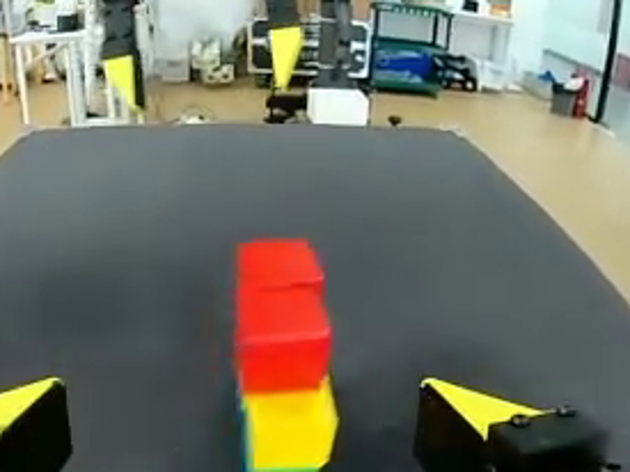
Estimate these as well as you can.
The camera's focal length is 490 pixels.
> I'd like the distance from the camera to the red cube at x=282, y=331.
About 0.164 meters
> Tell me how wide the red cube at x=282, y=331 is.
About 0.032 meters
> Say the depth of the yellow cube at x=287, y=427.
About 0.168 meters
